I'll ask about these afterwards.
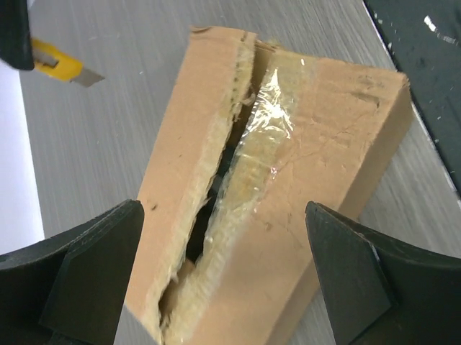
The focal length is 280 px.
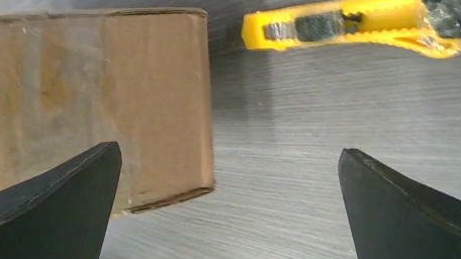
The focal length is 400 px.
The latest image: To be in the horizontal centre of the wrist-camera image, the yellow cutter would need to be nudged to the left.
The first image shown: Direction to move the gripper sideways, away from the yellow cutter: right.
